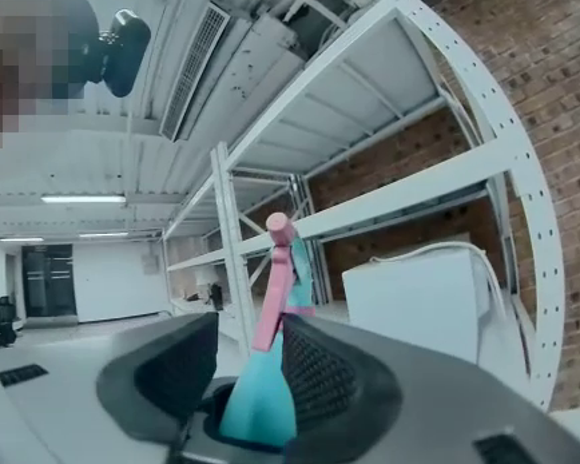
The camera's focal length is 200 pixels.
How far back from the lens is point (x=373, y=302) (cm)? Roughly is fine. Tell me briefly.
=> 48 centimetres, roughly.
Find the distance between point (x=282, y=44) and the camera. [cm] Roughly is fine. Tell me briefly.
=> Estimated at 97 centimetres.
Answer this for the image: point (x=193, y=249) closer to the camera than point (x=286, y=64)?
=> Nope
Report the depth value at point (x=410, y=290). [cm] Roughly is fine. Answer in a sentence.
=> That's 42 centimetres.
